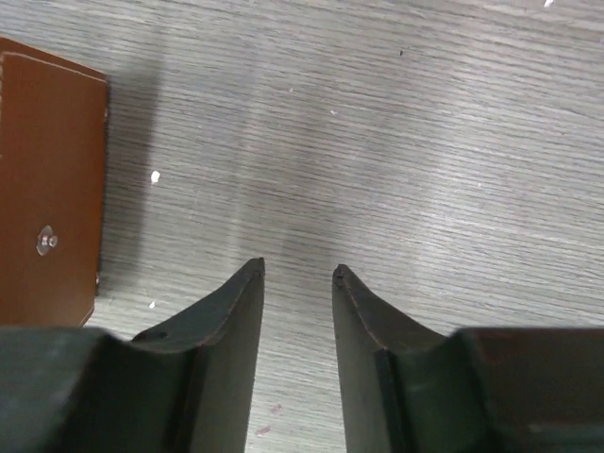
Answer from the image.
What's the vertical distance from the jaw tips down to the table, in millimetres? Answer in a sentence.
The drop is 19 mm.
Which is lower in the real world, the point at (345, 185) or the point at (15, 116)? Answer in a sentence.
It's the point at (345, 185).
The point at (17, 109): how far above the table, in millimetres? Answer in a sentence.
It's 55 mm up.
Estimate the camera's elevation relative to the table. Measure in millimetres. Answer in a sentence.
It's 159 mm up.
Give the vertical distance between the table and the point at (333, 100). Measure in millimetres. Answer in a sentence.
It's 0 mm up.
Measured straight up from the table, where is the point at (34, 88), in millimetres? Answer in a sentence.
Its height is 48 mm.
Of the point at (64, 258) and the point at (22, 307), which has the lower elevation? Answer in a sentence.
It's the point at (64, 258).
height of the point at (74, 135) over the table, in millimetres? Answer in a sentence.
Its height is 26 mm.
